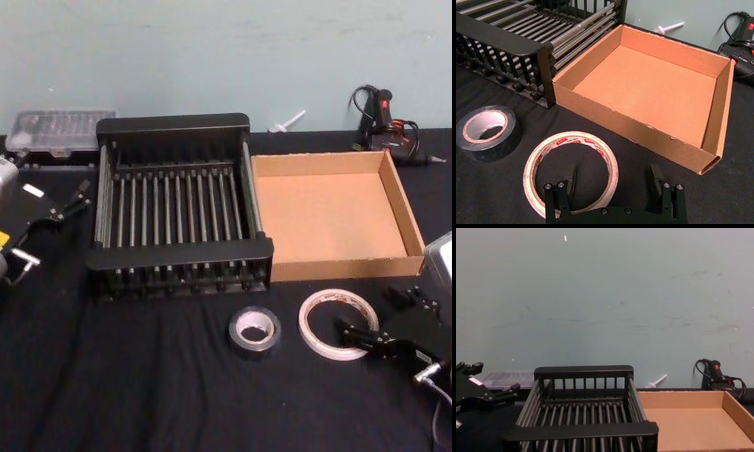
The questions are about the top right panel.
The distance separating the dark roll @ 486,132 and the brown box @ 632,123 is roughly 17.0 cm.
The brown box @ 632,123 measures 20.3 cm across.
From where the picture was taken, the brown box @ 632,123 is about 19.6 cm away.
